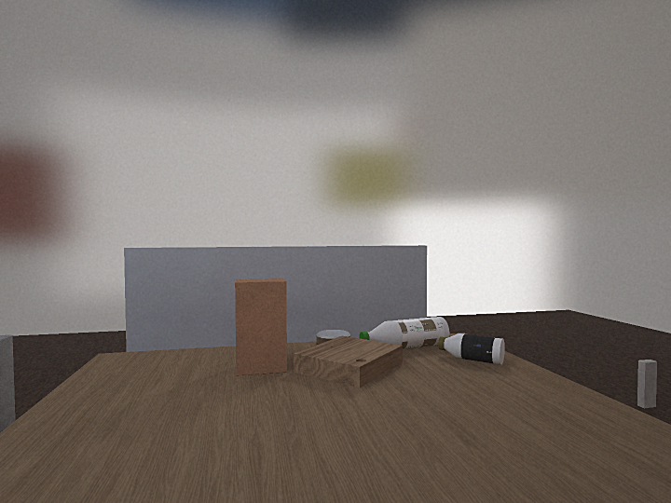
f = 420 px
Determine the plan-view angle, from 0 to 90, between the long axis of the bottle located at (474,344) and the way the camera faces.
58 degrees
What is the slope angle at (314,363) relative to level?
90 degrees
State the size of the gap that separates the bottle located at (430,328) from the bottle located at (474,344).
3.9 centimetres
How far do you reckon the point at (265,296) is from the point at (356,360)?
21.9 centimetres
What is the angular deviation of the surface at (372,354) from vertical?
89 degrees
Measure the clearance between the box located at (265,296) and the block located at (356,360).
1.3 centimetres
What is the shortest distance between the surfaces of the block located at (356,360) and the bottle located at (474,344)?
10.1 centimetres
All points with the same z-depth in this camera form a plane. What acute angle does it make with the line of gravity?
2 degrees
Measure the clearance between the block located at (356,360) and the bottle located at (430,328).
1.0 centimetres
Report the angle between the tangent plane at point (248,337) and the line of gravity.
0 degrees
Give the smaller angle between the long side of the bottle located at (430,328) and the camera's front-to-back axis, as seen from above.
69 degrees
